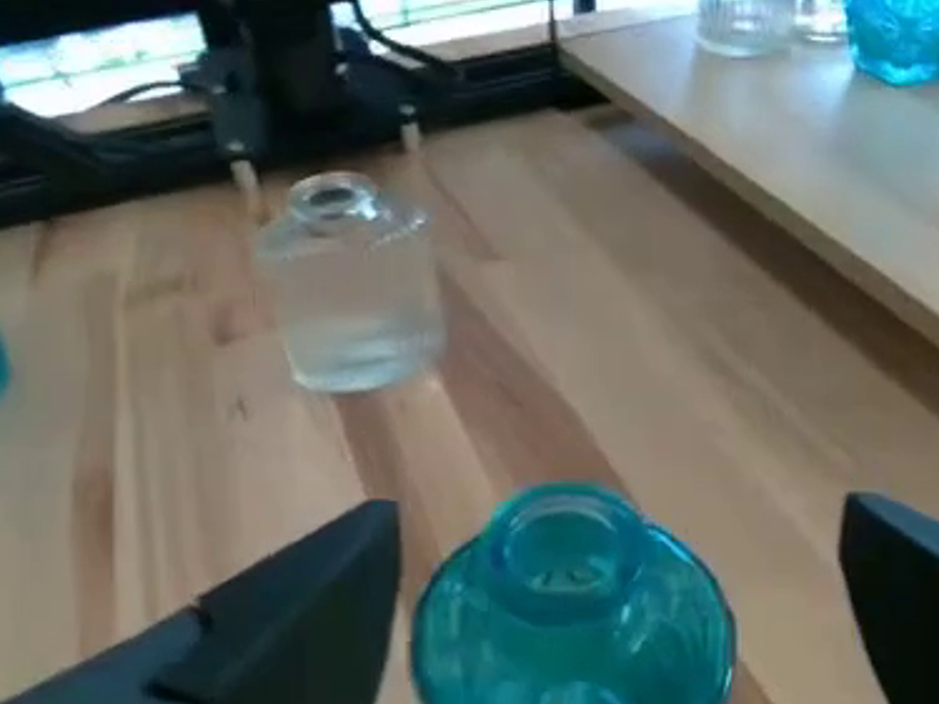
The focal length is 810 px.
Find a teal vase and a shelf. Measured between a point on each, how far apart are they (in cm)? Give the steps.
Teal vase: pixel (569, 655), depth: about 13.7 cm
Shelf: pixel (907, 191), depth: about 35.5 cm
Gap in the image plane: about 20.3 cm
Depth gap = 35.5 - 13.7 = 21.8 cm
Distance = sqrt(gap in the image plane^2 + depth gap^2) = sqrt(20.3^2 + 21.8^2) = 29.8 cm
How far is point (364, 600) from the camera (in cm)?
8.9
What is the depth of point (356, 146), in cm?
52.1
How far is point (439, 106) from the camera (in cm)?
54.0
